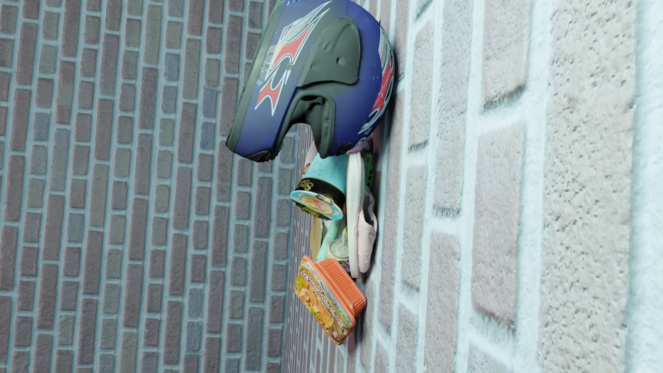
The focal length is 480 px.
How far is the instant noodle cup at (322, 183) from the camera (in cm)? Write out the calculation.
Edges: (319, 154), (319, 218)
Real size parallel to the image plane ≈ 12.7 cm
Apparent size = 218 - 154 = 64 px
Distance from the camera = focal length × real size / apparent size = 480 × 12.7 / 64 = 95.2 cm
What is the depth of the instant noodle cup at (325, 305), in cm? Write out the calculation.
Edges: (302, 258), (354, 326)
Real size parallel to the image plane ≈ 17.4 cm
Apparent size = √((354 - 302)² + (326 - 258)²) = 86 px
Distance from the camera = focal length × real size / apparent size = 480 × 17.4 / 86 = 97.1 cm
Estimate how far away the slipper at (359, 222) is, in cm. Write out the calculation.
Edges: (358, 151), (364, 272)
Real size parallel to the image plane ≈ 22.6 cm
Apparent size = √((364 - 358)² + (272 - 151)²) = 121 px
Distance from the camera = focal length × real size / apparent size = 480 × 22.6 / 121 = 89.7 cm
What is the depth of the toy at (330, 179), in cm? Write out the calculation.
Edges: (345, 157), (345, 214)
Real size parallel to the image plane ≈ 13.2 cm
Apparent size = 214 - 157 = 57 px
Distance from the camera = focal length × real size / apparent size = 480 × 13.2 / 57 = 111.2 cm
